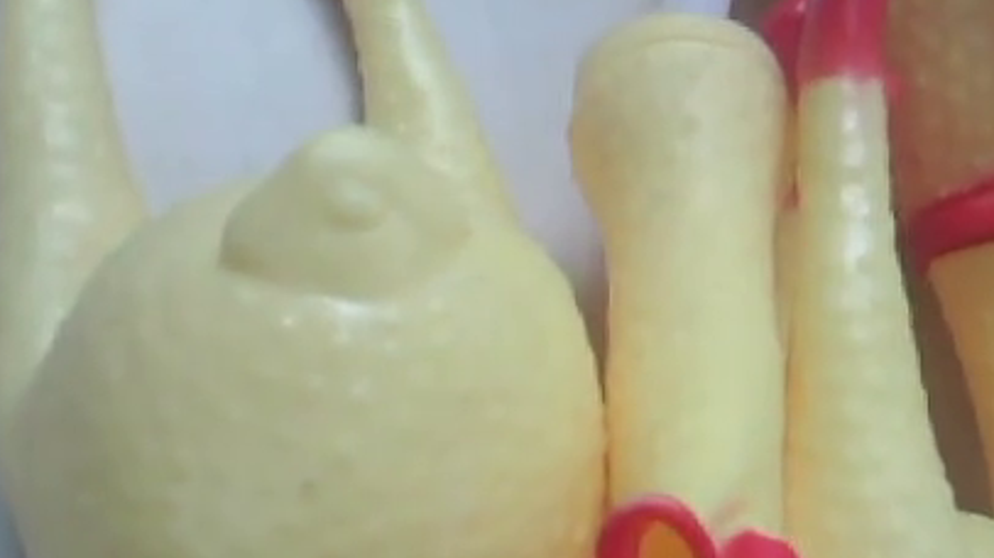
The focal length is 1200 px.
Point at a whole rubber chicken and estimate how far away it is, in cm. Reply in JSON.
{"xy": [299, 397], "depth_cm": 13.2}
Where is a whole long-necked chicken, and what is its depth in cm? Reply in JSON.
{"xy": [314, 451], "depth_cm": 13.2}
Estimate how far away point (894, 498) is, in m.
0.16
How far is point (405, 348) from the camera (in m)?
0.14
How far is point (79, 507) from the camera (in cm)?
14.0
